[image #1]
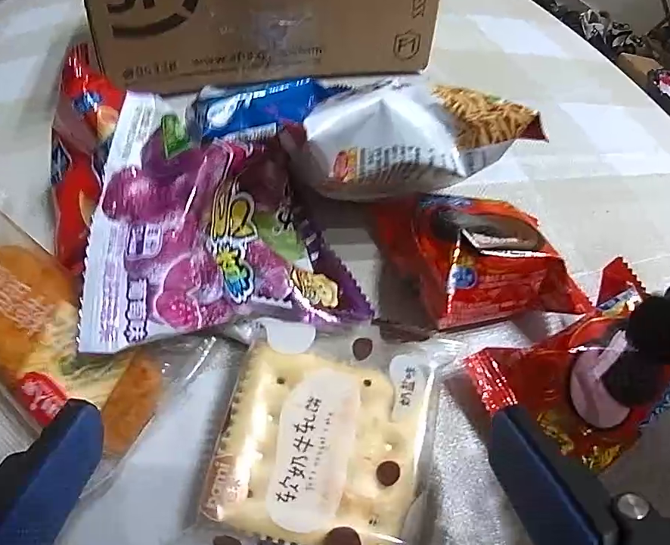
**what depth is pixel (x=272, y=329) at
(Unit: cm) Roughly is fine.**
~16 centimeters

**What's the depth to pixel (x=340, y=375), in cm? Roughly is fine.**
~15 centimeters

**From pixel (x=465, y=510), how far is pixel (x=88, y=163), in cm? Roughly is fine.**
~20 centimeters

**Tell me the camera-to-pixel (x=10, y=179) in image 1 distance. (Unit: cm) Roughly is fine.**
~21 centimeters

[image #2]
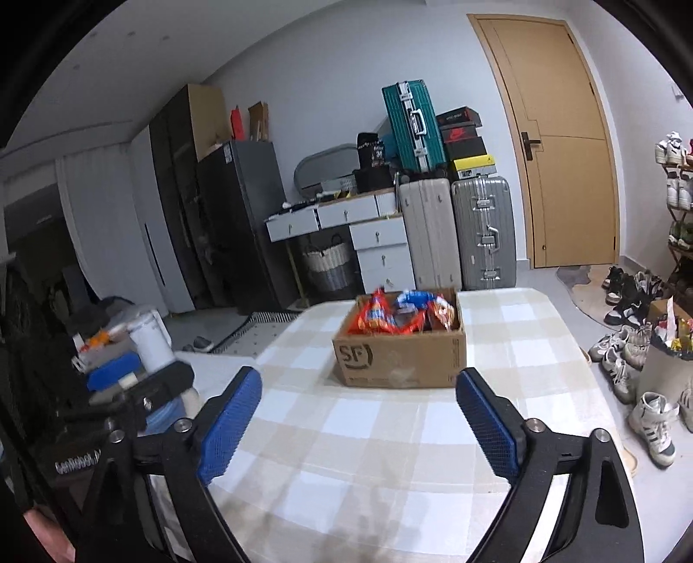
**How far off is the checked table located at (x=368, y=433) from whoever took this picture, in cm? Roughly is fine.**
~36 centimeters

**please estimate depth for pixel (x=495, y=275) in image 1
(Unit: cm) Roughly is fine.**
~16 centimeters

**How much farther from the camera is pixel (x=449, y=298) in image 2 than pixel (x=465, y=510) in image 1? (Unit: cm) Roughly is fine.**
38 centimeters

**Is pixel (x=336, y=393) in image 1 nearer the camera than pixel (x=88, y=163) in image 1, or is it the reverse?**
pixel (x=336, y=393) in image 1

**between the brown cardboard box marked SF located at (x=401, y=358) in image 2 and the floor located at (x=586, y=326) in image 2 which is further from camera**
the floor

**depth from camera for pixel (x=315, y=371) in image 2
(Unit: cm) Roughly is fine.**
~54 centimeters

